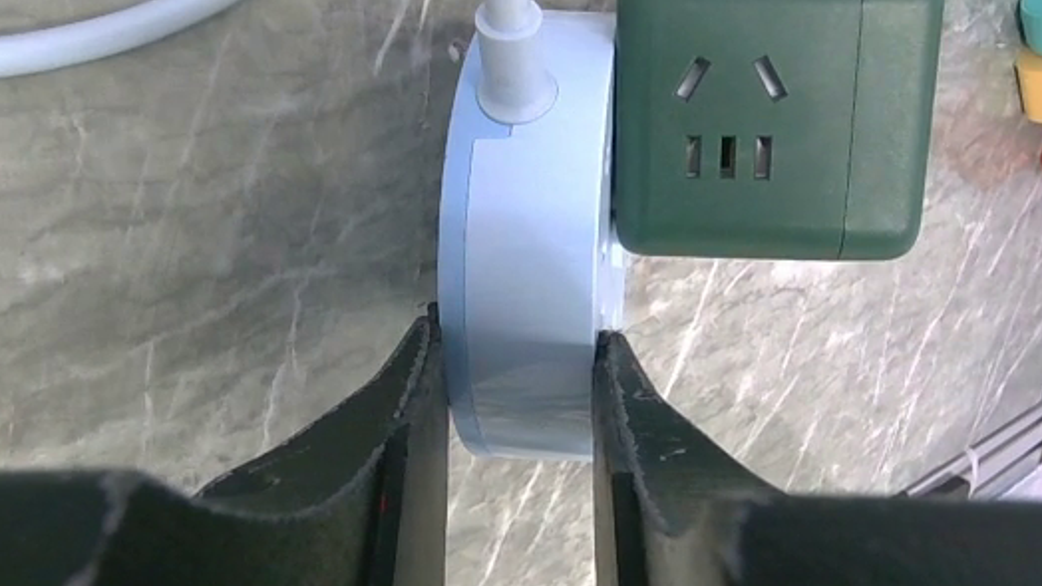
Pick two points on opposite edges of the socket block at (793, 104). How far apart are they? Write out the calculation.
True span: about 5.7 cm
Edges: (615, 101), (931, 108)
Apparent span = sqrt((931 - 615)^2 + (108 - 101)^2) = 316 px
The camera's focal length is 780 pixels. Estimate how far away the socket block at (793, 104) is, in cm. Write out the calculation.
Distance from the camera = focal length * true span / apparent span = 780 * 5.7 / 316 = 14.1 cm
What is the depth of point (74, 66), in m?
0.148
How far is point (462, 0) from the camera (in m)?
0.198
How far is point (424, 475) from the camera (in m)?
0.091
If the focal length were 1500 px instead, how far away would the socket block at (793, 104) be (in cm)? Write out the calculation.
Distance from the camera = focal length * true span / apparent span = 1500 * 5.7 / 316 = 27.1 cm
